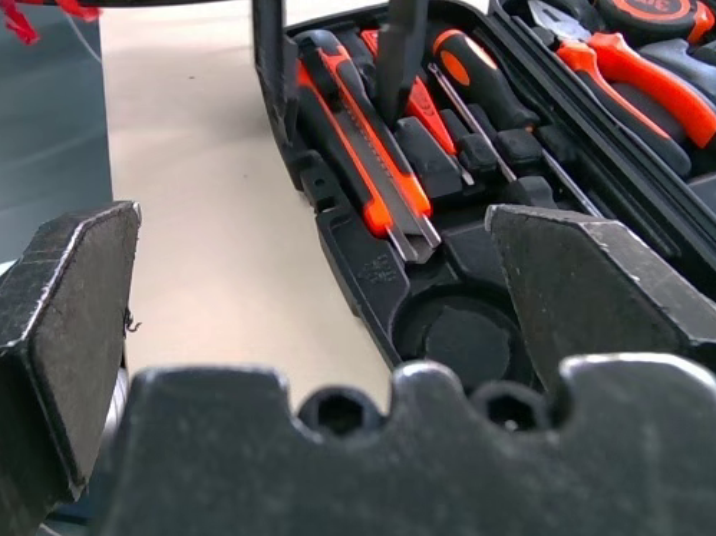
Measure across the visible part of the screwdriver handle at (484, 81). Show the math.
Physical size ≈ 1.7 cm
Opposite edges: (467, 96), (499, 70)
Size in pixels = sqrt((499 - 467)^2 + (96 - 70)^2) = 41 px
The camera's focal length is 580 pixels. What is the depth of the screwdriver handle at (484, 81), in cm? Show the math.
Distance = focal length * physical size / size in pixels = 580 * 1.7 / 41 = 24.0 cm
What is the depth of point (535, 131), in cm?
22.2
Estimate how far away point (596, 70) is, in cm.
23.6
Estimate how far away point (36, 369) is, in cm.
6.1
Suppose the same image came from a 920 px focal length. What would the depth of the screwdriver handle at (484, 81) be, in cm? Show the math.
Distance = focal length * physical size / size in pixels = 920 * 1.7 / 41 = 38.1 cm
